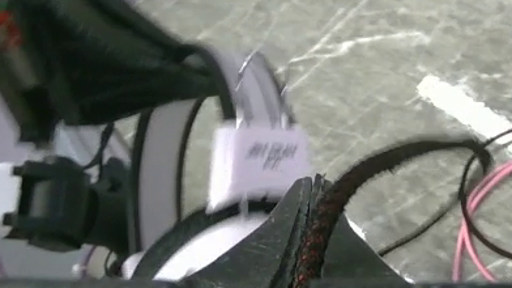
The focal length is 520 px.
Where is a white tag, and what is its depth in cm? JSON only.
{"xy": [259, 161], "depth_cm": 21.4}
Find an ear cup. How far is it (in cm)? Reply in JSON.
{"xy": [188, 227], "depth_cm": 20.5}
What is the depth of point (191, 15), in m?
0.69
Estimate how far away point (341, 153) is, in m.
0.49
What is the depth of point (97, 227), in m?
0.55
